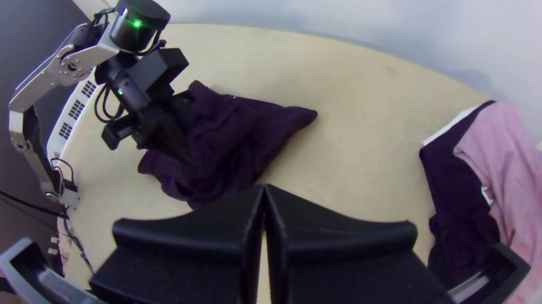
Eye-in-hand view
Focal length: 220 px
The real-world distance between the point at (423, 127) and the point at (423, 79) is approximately 10.2 centimetres.
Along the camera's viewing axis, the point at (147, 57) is 19.9 centimetres out.
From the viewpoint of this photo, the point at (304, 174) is 32.2 centimetres away.
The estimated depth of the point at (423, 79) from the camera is 31.6 centimetres.
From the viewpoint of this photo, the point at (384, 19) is 33.7 centimetres away.
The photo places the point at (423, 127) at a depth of 29.0 centimetres.
